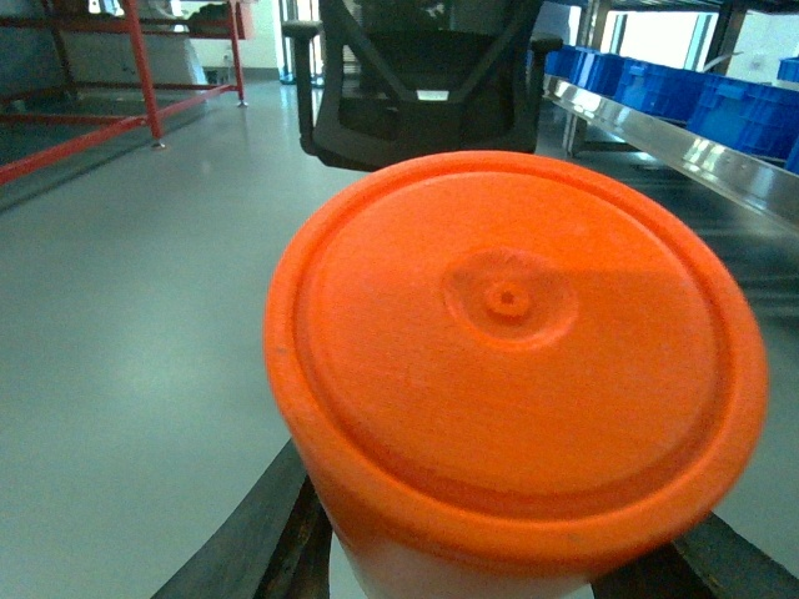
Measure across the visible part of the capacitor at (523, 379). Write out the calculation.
Physical size ≈ 5.7 cm
Edges: (420, 158), (612, 569)
Size in the image = √((612 − 420)² + (569 − 158)²) = 454 px
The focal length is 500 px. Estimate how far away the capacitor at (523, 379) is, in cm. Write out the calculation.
Distance from the camera = focal length × physical size / size in the image = 500 × 5.7 / 454 = 6.3 cm
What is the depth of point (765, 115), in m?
1.180
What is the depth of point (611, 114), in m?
1.805
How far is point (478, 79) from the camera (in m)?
0.922
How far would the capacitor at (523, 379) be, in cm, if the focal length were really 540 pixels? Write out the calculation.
Distance from the camera = focal length × physical size / size in the image = 540 × 5.7 / 454 = 6.8 cm
